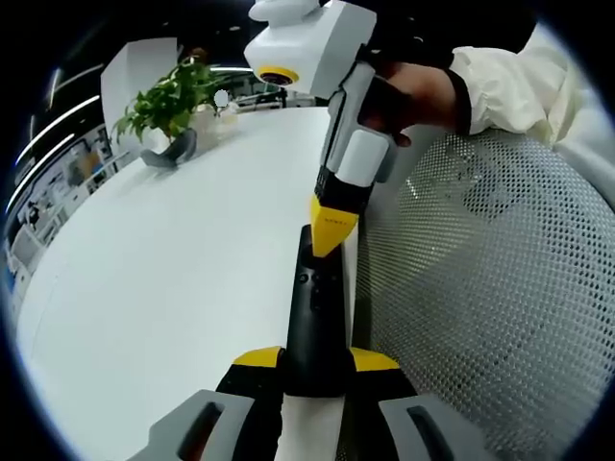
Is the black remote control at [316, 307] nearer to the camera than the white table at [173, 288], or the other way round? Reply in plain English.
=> The black remote control is the nearer one.
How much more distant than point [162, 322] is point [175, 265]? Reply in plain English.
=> I'd say 2 in.
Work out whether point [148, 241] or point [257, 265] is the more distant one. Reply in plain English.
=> It would be point [148, 241].
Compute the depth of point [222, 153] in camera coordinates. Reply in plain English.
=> Somewhere near 17 in.
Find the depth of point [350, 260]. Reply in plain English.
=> It's roughly 7 in from the lens.
